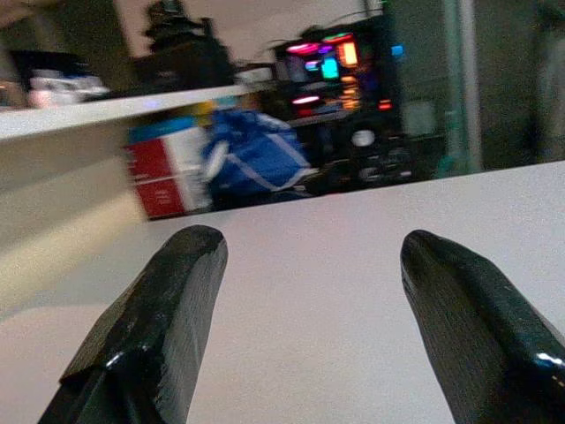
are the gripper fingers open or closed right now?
open, nothing between them
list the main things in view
gripper fingers, table, shelf, blue bag, box, lit-up electronics
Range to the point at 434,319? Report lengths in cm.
8.3
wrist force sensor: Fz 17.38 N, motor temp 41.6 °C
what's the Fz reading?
17.38 N
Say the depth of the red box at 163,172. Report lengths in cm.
87.0
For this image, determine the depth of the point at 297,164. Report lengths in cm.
88.5
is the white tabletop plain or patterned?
plain
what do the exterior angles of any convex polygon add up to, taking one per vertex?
They always add up to 360 degrees.
